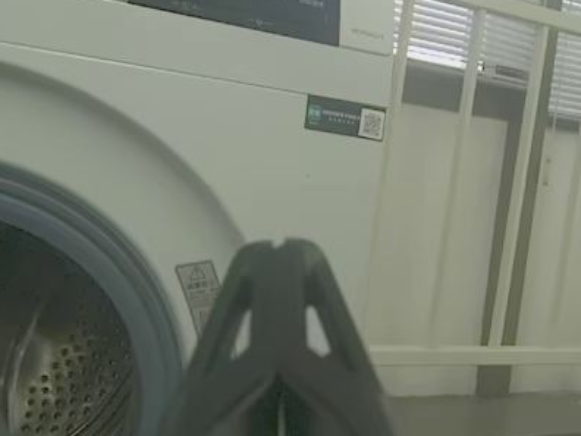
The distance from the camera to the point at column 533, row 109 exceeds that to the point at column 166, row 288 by 109.0cm.
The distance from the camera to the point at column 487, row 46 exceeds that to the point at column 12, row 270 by 107.1cm.
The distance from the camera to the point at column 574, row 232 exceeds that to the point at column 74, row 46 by 125.6cm.
